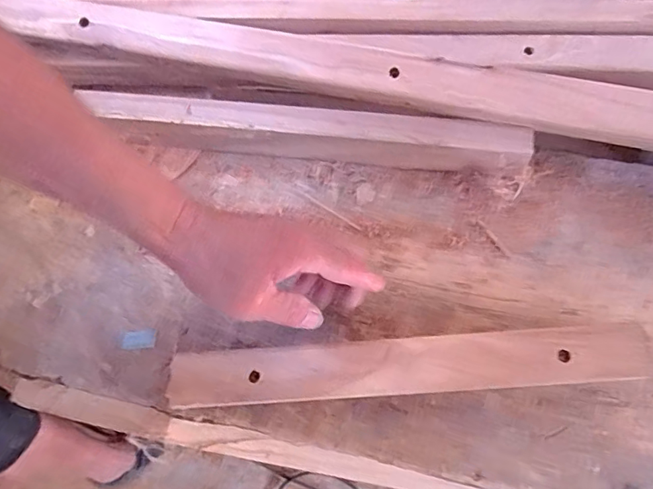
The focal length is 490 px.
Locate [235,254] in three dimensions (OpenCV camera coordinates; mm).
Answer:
(-59, 7, 324)

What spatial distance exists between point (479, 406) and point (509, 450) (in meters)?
0.04

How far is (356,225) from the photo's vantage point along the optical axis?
0.45 m

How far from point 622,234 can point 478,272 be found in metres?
0.14

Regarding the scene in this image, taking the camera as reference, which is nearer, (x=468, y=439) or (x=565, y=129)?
(x=468, y=439)

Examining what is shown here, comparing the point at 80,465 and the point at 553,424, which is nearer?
the point at 553,424

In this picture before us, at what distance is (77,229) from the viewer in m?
0.49

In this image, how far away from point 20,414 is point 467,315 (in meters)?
0.62

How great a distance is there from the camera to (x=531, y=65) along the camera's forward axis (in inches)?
16.84

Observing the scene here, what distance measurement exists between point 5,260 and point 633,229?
58.0cm

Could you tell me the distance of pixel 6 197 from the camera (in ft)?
1.71

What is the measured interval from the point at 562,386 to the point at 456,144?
0.729 feet

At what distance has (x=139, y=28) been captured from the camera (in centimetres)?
47.3

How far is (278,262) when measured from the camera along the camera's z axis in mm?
329

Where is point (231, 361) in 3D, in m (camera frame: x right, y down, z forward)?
(-0.073, 0.090, 0.387)

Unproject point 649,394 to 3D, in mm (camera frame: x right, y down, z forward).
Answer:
(251, 117, 361)

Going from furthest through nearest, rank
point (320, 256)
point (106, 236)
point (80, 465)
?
point (80, 465) → point (106, 236) → point (320, 256)

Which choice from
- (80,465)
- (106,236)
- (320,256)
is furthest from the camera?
(80,465)

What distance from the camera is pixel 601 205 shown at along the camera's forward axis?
43.0 centimetres

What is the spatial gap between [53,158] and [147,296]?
17.6 centimetres

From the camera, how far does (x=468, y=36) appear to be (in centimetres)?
45.9

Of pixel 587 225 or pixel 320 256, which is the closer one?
pixel 320 256

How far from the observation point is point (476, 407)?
0.38 meters
